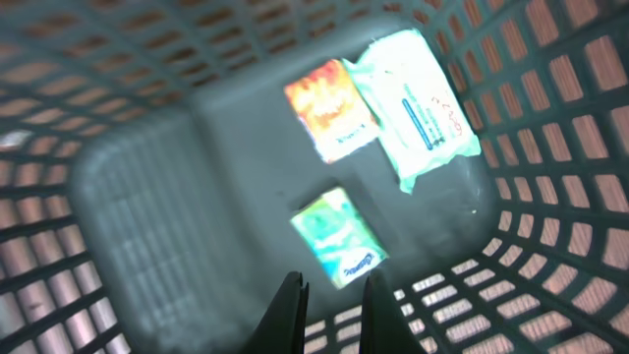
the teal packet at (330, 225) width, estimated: 5.0 cm.
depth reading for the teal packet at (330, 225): 27.0 cm.
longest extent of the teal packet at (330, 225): 7.4 cm.
